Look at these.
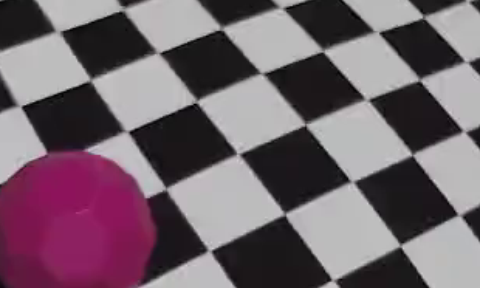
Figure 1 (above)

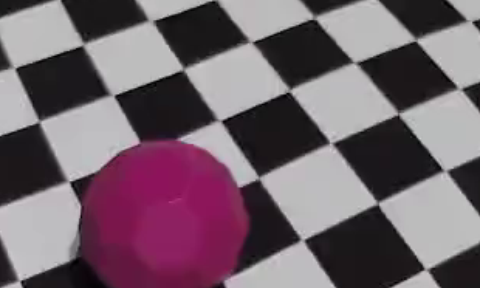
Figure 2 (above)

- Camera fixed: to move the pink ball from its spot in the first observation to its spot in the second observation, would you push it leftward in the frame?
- no
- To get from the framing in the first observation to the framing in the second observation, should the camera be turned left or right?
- left
